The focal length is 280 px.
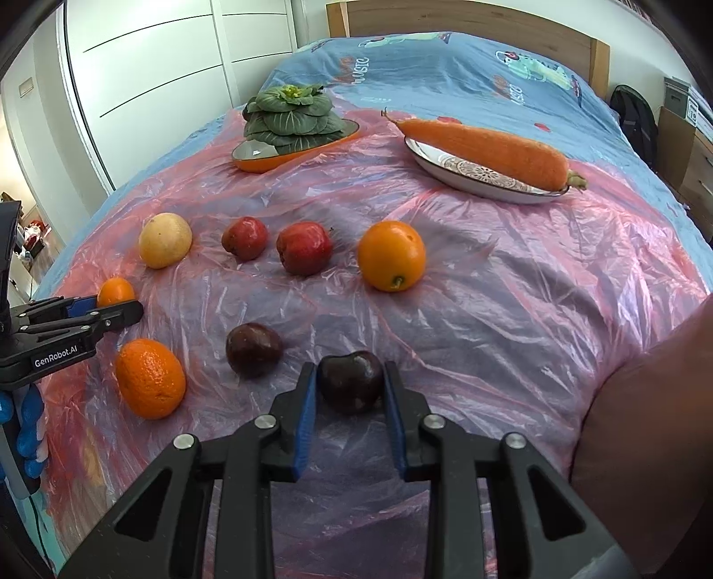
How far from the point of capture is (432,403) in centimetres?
10.8

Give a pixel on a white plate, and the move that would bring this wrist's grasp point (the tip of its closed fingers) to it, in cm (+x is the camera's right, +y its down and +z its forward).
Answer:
(473, 183), offset (10.4, -13.4, 6.9)

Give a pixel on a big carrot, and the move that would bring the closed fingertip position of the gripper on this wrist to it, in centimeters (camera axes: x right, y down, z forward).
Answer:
(486, 149), offset (13.3, -18.2, 8.4)

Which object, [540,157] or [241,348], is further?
[540,157]

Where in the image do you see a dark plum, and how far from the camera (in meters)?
(352, 381), 0.106 meters

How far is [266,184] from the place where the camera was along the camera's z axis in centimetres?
23.5

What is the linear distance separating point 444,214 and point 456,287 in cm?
6.9

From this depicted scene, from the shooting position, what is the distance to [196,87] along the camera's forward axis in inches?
29.67

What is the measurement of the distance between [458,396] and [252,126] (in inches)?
13.66

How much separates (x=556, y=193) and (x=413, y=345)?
0.691 feet

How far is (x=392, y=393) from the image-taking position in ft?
0.318

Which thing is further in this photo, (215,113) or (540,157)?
(215,113)

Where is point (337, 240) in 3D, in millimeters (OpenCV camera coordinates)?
(-7, -39, 181)

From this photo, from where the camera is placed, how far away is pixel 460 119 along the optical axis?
37.0 cm

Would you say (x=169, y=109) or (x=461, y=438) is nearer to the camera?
(x=461, y=438)

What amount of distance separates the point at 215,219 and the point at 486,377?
0.795 ft

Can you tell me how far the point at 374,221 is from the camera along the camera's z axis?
18.7cm

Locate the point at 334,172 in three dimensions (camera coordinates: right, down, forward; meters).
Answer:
(-0.012, -0.117, 0.235)

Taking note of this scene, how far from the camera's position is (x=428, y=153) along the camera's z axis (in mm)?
249

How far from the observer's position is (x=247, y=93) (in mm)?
1024
